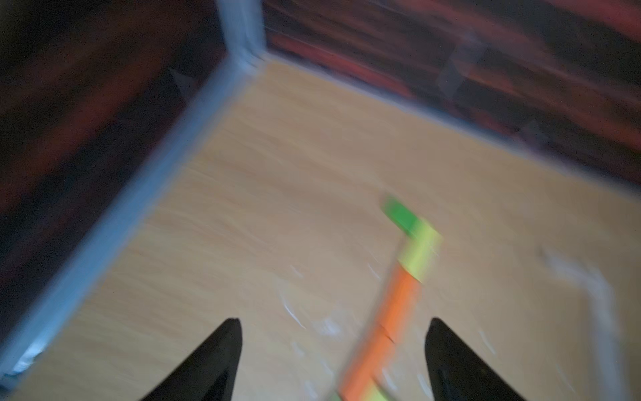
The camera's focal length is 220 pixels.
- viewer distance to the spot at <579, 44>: 34.6 cm
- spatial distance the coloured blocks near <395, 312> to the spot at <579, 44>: 47.8 cm
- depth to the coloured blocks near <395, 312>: 32.9 cm
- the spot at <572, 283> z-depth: 39.0 cm
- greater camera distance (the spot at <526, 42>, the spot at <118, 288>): the spot at <526, 42>
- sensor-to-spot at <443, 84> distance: 46.8 cm
